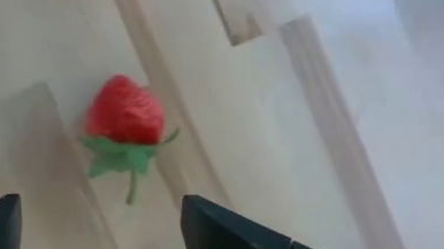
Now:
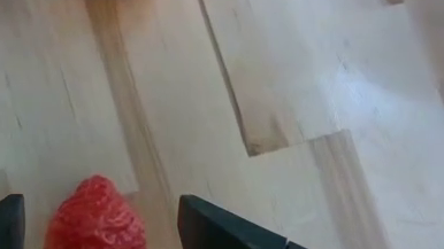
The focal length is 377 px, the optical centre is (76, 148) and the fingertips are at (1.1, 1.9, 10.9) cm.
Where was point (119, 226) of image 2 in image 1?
[141, 105]
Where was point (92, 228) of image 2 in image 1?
[122, 108]
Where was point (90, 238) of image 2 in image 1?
[122, 114]
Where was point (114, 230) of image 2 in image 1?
[138, 108]
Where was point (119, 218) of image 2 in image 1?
[140, 100]
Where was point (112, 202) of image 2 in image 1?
[133, 89]
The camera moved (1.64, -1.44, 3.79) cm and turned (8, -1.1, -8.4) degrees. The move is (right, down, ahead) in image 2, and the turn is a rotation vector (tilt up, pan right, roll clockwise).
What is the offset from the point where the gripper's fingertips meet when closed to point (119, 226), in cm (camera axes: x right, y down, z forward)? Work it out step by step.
In image 1: (141, 105)
Lens distortion: small
Corrected for the turn = (141, 105) rotated by (-8, 1.1, 8.4) degrees = (150, 168)
Shift in y = 168 - 226 = -58 px
Pixels from centre = 168 - 148 = 20 px
Depth = (focal length * move down - pixels from centre * move ahead) / shift = (377 * (-1.44) - 20 * 3.79) / (-58) = (-542.88 - 75.8) / (-58) = -618.68 / (-58) = 10.7 cm
Right of the camera = (x - centre x) * depth / focal length = (119 - 76) * 10.7 / 377 = 1.2 cm
Down from the camera = (y - centre y) * depth / focal length = (226 - 148) * 10.7 / 377 = 2.2 cm
From the fingertips = (right, down, depth) - fingertips = (1.2, 2.2, 10.7) - (1.1, 1.9, 10.9) = (0.1, 0.3, -0.2) cm
Between the fingers? yes
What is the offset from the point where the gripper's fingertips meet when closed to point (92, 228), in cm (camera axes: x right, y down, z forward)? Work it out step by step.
In image 1: (122, 108)
Lens distortion: small
Corrected for the turn = (122, 108) rotated by (-8, 1.1, 8.4) degrees = (131, 168)
Shift in y = 168 - 228 = -60 px
Pixels from centre = 168 - 148 = 20 px
Depth = (focal length * move down - pixels from centre * move ahead) / shift = (377 * (-1.44) - 20 * 3.79) / (-60) = (-542.88 - 75.8) / (-60) = -618.68 / (-60) = 10.3 cm
Right of the camera = (x - centre x) * depth / focal length = (92 - 76) * 10.3 / 377 = 0.4 cm
Down from the camera = (y - centre y) * depth / focal length = (228 - 148) * 10.3 / 377 = 2.2 cm
From the fingertips = (right, down, depth) - fingertips = (0.4, 2.2, 10.3) - (1.1, 1.9, 10.9) = (-0.7, 0.3, -0.6) cm
Between the fingers? yes
